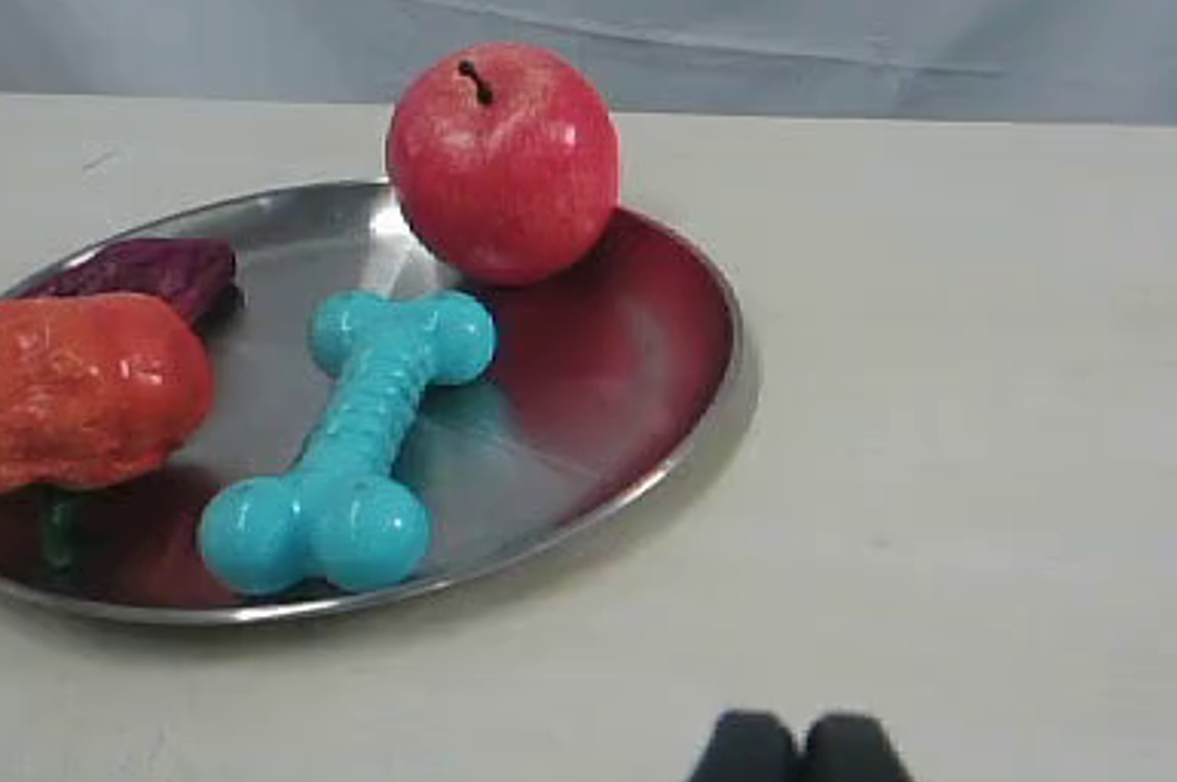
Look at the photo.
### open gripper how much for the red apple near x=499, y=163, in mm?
80 millimetres

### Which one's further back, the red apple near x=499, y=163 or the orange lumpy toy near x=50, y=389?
the red apple

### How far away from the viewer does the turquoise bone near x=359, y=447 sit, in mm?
434 millimetres

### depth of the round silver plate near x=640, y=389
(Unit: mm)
495 millimetres

